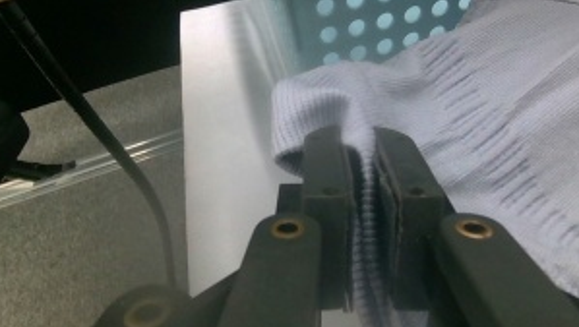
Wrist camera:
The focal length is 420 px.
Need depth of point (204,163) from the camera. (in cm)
Somewhere near 24 cm.

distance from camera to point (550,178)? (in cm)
Around 12 cm.

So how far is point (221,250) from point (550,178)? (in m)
approx 0.14 m

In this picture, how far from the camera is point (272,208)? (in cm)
21 cm or so.

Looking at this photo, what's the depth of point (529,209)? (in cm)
About 11 cm from the camera.

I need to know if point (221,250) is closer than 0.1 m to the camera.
No.

